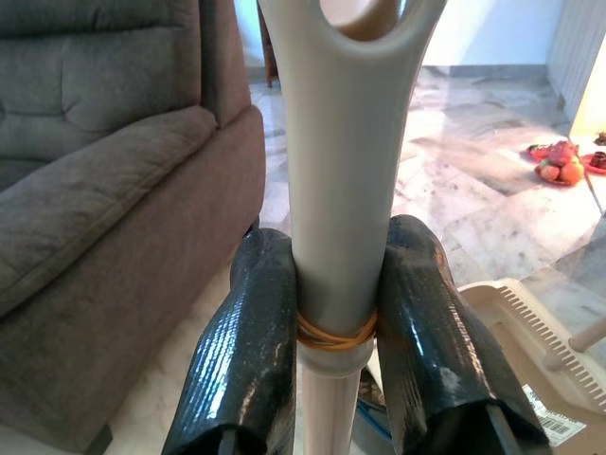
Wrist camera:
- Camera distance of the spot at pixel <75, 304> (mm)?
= 636
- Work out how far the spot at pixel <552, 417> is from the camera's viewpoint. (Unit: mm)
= 473
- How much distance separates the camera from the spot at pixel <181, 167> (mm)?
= 876
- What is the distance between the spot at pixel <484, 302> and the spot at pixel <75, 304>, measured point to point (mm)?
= 642
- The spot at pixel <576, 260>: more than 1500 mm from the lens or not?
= no
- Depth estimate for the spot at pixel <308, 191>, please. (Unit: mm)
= 70
